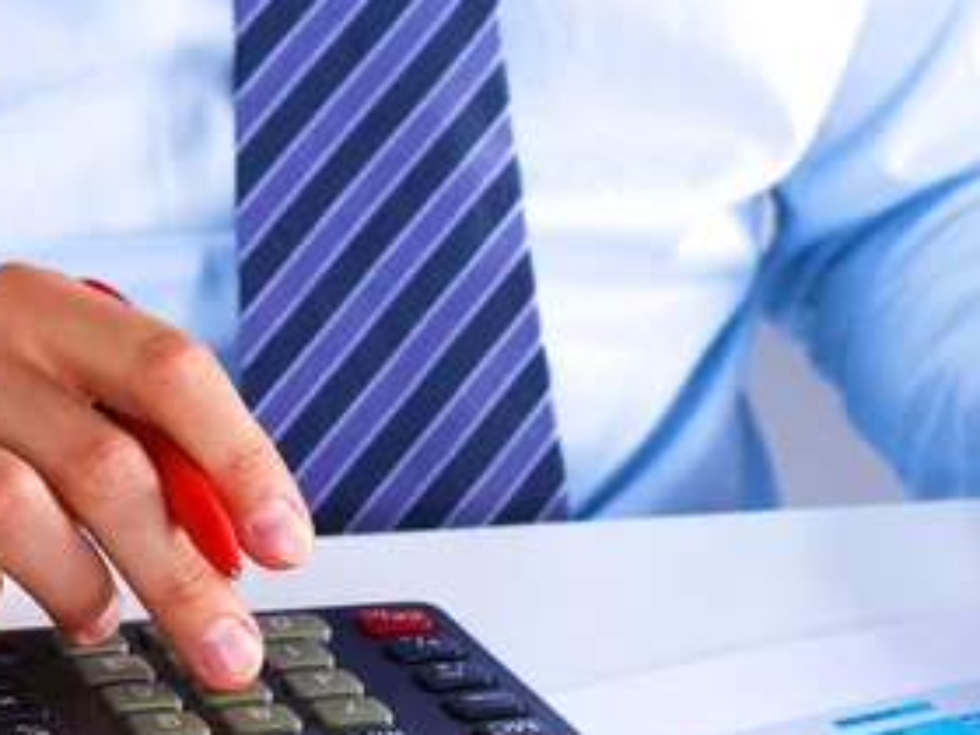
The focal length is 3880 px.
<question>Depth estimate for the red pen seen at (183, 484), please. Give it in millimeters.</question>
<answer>785 millimeters</answer>
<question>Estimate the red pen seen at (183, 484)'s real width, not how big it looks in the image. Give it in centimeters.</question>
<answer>0.9 centimeters</answer>
